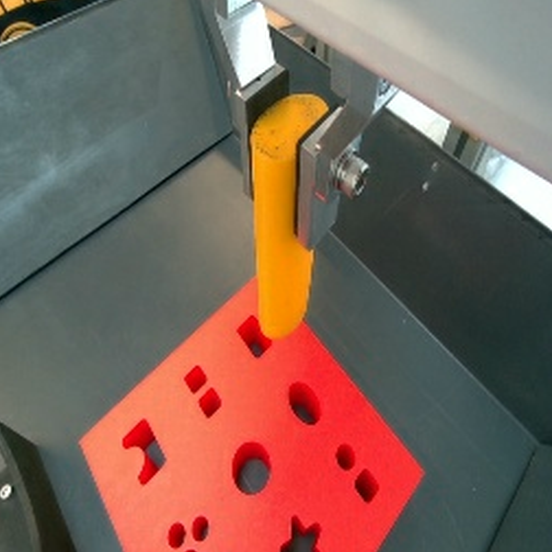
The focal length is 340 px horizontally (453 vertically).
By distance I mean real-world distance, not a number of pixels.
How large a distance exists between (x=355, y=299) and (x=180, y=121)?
0.34 meters

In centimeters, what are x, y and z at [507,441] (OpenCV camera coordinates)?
(25.3, 13.6, 37.6)

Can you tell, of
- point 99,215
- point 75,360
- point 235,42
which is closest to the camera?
point 235,42

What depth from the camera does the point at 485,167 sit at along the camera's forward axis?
0.40 m

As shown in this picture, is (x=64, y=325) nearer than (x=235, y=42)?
No

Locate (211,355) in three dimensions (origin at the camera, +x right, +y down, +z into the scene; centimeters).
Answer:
(-6.8, 6.3, 35.8)

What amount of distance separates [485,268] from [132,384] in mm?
402

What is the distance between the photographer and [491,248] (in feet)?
1.15

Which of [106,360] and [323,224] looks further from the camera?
[106,360]

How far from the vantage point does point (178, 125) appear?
1.778 ft

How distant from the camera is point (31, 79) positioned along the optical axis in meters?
0.43

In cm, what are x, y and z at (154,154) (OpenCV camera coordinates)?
(-18.9, -14.2, 52.6)

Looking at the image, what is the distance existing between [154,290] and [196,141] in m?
0.21

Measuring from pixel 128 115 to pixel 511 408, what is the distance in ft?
1.89

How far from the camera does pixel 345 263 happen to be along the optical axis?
0.47m

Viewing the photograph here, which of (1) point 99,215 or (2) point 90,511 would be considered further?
(1) point 99,215

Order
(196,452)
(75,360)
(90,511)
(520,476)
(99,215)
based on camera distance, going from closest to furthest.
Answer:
(196,452), (90,511), (520,476), (75,360), (99,215)

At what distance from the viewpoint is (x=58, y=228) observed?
46.8cm

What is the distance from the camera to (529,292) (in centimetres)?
33.8

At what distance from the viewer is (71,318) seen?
0.43 m

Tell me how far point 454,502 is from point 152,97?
55.3 cm

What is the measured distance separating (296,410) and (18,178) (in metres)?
0.42

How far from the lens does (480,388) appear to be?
0.40 metres
